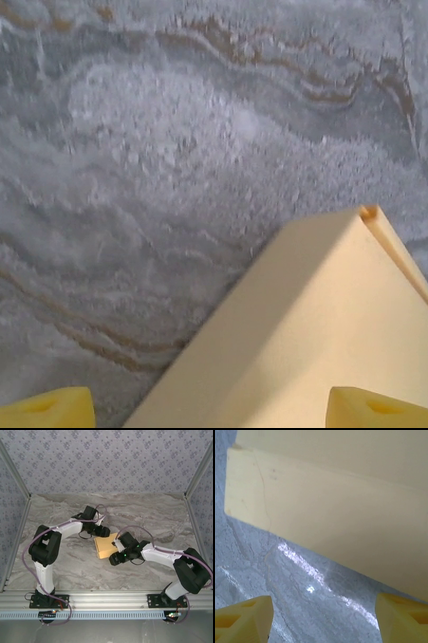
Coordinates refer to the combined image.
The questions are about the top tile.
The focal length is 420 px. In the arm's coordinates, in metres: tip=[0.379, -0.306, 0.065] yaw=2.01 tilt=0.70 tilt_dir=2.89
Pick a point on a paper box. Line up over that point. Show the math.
Paper box: pixel (315, 360)
Going straight down, the gripper lands at: (141, 371)
Offset right in the picture ≈ 0.036 m
Offset up in the picture ≈ 0.008 m
Picture right, in the arm's axes = (cos(yaw), sin(yaw)) = (cos(2.01), sin(2.01)) = (-0.425, 0.905)
Picture up, in the arm's axes = (-sin(yaw), cos(yaw)) = (-0.905, -0.425)
Move = offset right × picture right + offset up × picture up = 0.036 × (-0.425, 0.905) + 0.008 × (-0.905, -0.425) = (-0.023, 0.029) m
Goal = tip + move = (0.379, -0.306) + (-0.023, 0.029) = (0.356, -0.277) m
Length of the move = √((-0.023)² + 0.029²) = 0.037 m
Already lined up (within 0.02 m)? 0.037 ≥ 0.02, so no
